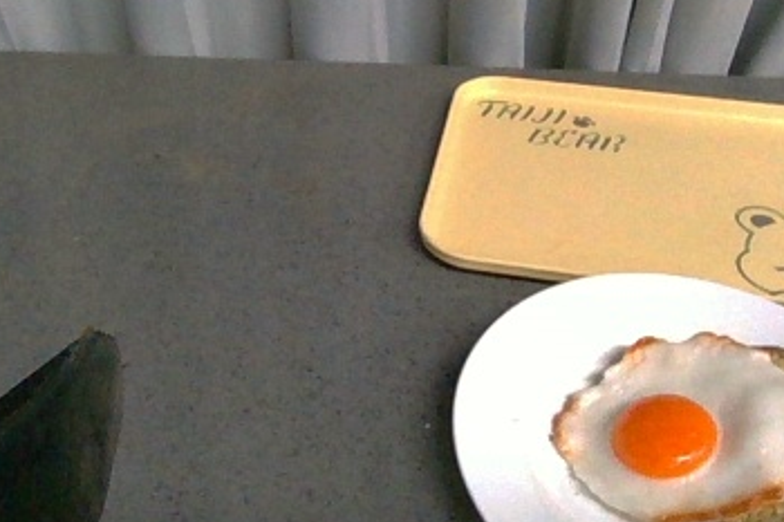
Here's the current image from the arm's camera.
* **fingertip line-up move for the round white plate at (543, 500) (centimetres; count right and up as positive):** [+5, -23]
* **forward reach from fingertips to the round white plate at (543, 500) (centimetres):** 17
